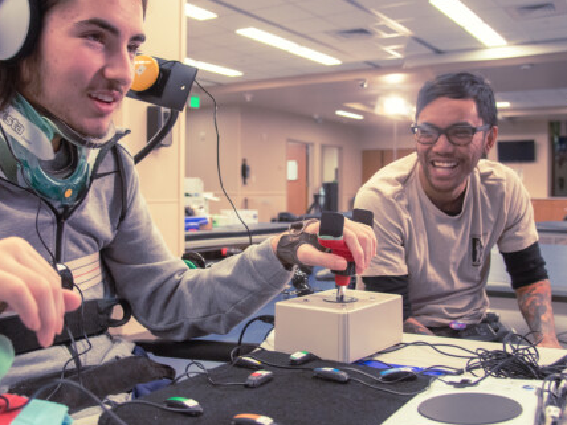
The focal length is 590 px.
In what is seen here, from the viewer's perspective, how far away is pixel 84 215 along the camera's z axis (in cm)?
106

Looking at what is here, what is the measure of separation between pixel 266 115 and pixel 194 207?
24.8 ft

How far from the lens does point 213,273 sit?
3.81 feet

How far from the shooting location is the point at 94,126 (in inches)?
38.0

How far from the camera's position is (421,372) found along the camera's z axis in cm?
99

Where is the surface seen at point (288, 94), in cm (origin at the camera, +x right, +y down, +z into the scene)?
(7, -212, 1053)

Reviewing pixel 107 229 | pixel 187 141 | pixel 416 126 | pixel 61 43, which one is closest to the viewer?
pixel 61 43

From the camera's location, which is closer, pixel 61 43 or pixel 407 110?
pixel 61 43

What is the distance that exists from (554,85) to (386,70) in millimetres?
3126

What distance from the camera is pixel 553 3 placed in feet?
19.8

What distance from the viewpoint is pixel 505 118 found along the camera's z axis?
1392 cm

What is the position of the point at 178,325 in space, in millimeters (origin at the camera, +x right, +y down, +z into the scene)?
(-216, 229, 1184)

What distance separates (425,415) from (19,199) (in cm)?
70

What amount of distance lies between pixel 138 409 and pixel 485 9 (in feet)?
20.9

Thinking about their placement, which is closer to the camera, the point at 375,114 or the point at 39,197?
the point at 39,197

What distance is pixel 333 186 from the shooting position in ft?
20.9

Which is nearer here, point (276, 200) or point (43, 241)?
point (43, 241)

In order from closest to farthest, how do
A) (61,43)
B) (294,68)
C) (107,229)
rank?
(61,43), (107,229), (294,68)

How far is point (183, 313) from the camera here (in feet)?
3.87

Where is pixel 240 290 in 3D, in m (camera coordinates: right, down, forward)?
(-0.08, 0.15, 1.11)

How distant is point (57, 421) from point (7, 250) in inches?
7.4

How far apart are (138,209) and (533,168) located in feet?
47.5

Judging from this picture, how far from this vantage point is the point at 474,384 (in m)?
0.88
